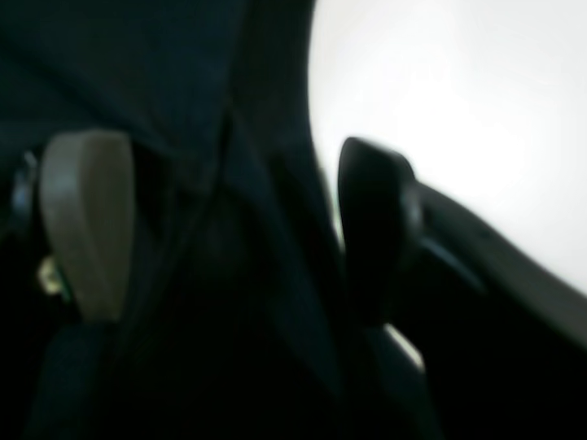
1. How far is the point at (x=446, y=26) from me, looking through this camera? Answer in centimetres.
12.5cm
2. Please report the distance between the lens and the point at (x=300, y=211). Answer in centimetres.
11.0cm
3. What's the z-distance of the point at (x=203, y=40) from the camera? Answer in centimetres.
10.7cm
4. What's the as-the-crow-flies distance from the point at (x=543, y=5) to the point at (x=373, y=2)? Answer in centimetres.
4.6cm
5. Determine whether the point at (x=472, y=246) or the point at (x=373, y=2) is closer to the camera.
the point at (x=472, y=246)
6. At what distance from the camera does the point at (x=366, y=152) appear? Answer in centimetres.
9.3cm
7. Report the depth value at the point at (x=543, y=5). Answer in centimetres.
12.8cm
